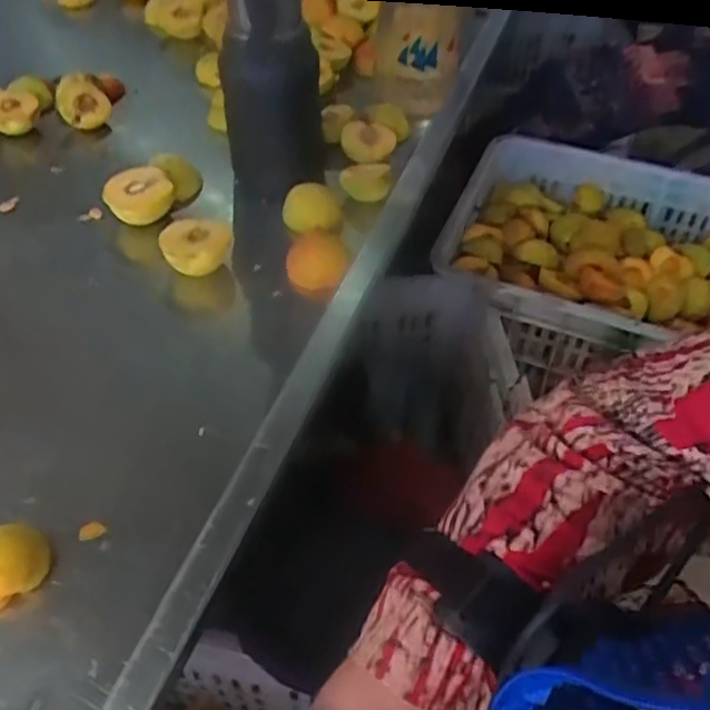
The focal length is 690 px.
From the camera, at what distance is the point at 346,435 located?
2.747ft

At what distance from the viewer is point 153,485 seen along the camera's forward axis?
51.0cm

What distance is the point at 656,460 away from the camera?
0.914ft

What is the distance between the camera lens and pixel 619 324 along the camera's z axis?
0.72 metres

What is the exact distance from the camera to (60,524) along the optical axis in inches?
19.37

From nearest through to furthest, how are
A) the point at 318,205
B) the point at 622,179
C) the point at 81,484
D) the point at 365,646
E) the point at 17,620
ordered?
1. the point at 365,646
2. the point at 17,620
3. the point at 81,484
4. the point at 318,205
5. the point at 622,179

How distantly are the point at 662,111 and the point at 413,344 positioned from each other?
371mm

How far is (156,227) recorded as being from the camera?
69.8cm

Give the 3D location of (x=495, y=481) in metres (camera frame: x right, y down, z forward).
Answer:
(0.063, 0.056, 0.310)

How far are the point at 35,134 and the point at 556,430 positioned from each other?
73.6cm

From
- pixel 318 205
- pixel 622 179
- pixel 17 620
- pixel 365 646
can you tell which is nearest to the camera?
pixel 365 646

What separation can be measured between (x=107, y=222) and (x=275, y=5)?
0.872 ft

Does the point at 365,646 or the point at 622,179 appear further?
the point at 622,179

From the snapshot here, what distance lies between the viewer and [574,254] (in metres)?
0.77

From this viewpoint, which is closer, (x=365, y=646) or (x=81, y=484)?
(x=365, y=646)

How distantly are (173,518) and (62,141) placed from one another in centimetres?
51.6

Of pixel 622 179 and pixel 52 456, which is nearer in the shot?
pixel 52 456

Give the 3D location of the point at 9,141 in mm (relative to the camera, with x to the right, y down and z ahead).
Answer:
(-400, -247, 803)

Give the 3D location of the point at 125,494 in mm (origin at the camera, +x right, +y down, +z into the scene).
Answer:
(-167, 101, 504)

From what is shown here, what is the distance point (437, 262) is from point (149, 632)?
51.7 centimetres

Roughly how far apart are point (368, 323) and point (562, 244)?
240mm

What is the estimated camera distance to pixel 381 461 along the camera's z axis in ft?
2.43

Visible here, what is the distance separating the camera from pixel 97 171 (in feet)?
2.61
